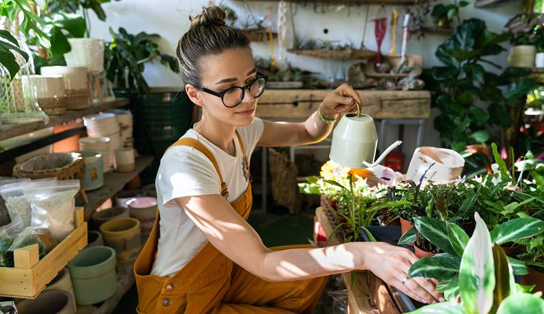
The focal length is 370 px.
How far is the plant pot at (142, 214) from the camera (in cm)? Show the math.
Endpoints: (143, 196), (143, 242)
Physical span ≈ 29.2 cm
Span in the image = 242 - 196 = 46 px
Depth = focal length × physical span / span in the image = 370 × 29.2 / 46 = 234.9 cm
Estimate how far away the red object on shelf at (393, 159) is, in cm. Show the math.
Endpoints: (396, 149), (396, 171)
Physical span ≈ 20.1 cm
Span in the image = 171 - 149 = 22 px
Depth = focal length × physical span / span in the image = 370 × 20.1 / 22 = 338.0 cm
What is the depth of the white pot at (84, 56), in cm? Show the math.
Endpoints: (64, 56), (103, 56)
Physical span ≈ 23.8 cm
Span in the image = 103 - 64 = 39 px
Depth = focal length × physical span / span in the image = 370 × 23.8 / 39 = 225.8 cm
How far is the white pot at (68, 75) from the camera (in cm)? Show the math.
Endpoints: (40, 74), (87, 74)
Physical span ≈ 25.5 cm
Span in the image = 87 - 40 = 47 px
Depth = focal length × physical span / span in the image = 370 × 25.5 / 47 = 200.7 cm
